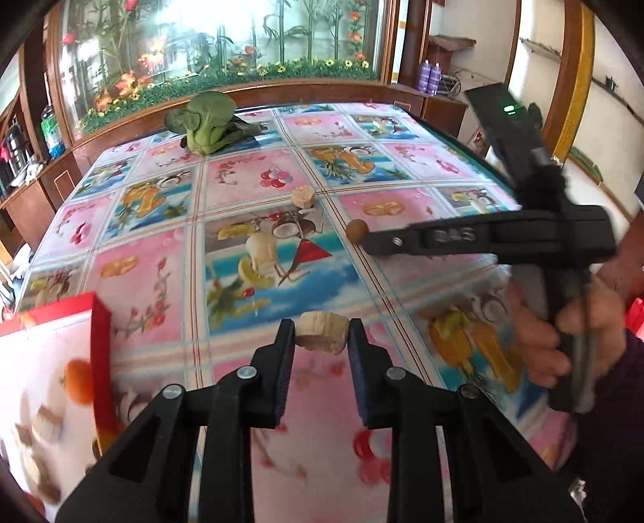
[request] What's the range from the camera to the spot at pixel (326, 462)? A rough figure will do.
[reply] 11 centimetres
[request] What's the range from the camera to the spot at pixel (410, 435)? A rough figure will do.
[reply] 5 centimetres
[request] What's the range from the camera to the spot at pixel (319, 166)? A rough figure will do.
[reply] 31 centimetres
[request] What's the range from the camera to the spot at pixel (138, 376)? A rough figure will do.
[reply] 13 centimetres
